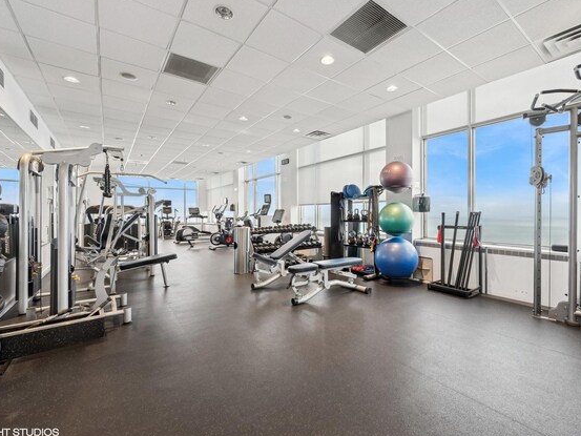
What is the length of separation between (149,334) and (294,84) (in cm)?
380

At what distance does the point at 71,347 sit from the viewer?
2645mm

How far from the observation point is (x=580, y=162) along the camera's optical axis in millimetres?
3207

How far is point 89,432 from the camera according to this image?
1598 mm

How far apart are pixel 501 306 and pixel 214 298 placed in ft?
12.7

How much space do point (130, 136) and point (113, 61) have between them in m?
4.16

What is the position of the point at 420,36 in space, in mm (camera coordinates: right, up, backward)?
(1448, 2007, -2967)

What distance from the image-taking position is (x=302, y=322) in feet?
10.1

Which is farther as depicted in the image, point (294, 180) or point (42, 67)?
point (294, 180)

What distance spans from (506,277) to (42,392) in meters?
5.05

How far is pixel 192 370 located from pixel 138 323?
4.39ft

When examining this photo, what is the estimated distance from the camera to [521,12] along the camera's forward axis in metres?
2.53

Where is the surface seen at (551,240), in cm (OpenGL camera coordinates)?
(343, -29, -342)

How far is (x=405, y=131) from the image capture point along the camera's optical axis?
5.21 metres

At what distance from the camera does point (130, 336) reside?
283 cm

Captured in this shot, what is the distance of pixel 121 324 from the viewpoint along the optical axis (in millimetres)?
3148

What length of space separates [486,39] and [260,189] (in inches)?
364

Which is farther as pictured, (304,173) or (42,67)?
(304,173)

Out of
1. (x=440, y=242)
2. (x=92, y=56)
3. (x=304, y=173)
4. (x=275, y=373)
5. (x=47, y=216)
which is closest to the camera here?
(x=275, y=373)

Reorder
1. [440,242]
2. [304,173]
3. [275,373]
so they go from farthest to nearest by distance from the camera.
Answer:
[304,173], [440,242], [275,373]

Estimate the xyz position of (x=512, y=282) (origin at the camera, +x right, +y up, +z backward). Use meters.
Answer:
(3.11, -0.90, -3.68)

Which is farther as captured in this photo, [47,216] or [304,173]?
[304,173]

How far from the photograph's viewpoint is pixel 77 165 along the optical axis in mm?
2887
